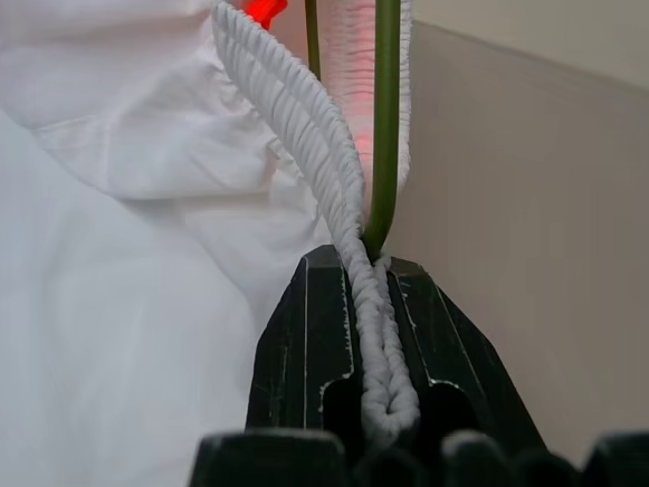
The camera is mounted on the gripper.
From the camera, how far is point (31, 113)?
roughly 20.1 centimetres
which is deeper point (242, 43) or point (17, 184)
point (17, 184)
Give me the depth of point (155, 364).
roughly 20.4 centimetres
